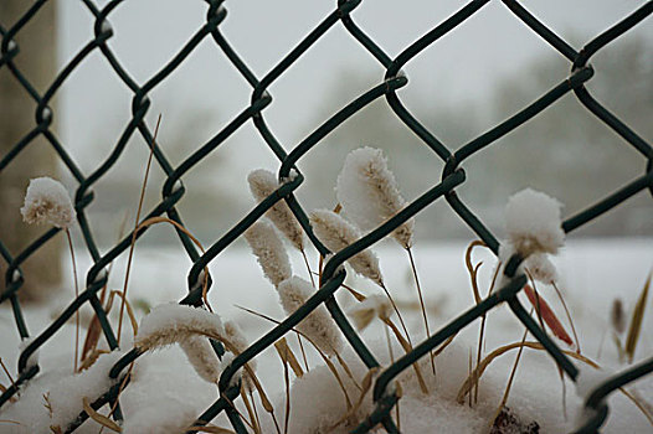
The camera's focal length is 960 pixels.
width (the snow-covered plant located at (375,203)): 2.6 centimetres
closest to lens, the grass stalk located at (135,226) or the snow-covered plant located at (375,203): the snow-covered plant
the snow-covered plant located at (375,203) tip-to-tip length: 10.4 centimetres
